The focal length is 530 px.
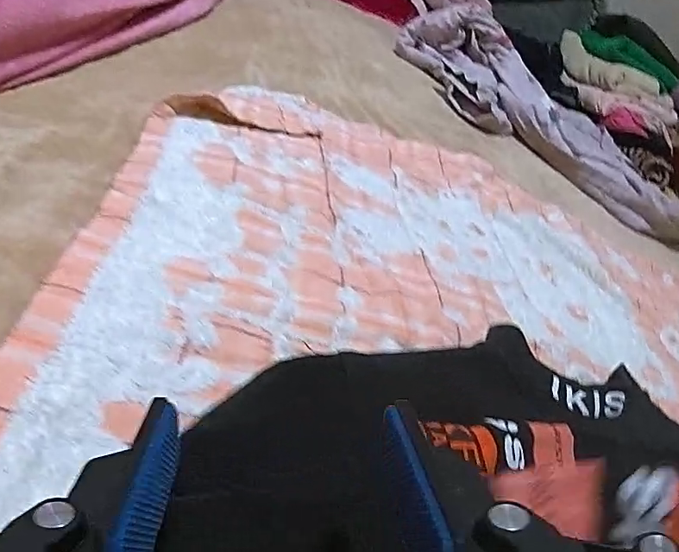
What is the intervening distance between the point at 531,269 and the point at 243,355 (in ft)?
1.068

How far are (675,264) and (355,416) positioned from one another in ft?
2.729

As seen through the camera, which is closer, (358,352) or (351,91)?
(358,352)

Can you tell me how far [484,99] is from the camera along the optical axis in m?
0.840

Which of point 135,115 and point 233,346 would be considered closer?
point 233,346

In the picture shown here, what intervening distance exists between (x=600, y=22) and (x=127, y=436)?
2.127m

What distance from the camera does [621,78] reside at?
152.3cm

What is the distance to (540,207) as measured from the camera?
634 millimetres

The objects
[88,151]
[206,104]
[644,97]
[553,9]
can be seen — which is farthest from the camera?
[553,9]

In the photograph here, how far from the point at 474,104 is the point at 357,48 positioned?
25.4 cm

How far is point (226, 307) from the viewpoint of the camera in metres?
0.269

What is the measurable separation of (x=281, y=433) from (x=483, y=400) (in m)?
0.120

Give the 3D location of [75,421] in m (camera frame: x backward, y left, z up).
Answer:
(-0.186, 0.103, -0.058)

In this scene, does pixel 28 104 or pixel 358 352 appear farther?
pixel 28 104

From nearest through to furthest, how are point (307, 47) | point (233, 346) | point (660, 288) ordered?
point (233, 346)
point (660, 288)
point (307, 47)

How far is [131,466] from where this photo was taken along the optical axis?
3.42 inches

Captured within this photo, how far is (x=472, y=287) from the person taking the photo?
401mm

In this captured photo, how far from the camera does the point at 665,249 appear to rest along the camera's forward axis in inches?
33.34

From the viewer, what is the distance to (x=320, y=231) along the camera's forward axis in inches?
14.60

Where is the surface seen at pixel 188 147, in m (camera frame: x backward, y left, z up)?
(-0.389, 0.115, 0.100)

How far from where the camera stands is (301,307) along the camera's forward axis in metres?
0.296

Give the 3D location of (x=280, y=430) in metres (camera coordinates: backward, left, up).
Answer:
(-0.202, 0.022, -0.061)

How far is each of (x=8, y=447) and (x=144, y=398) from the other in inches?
2.46
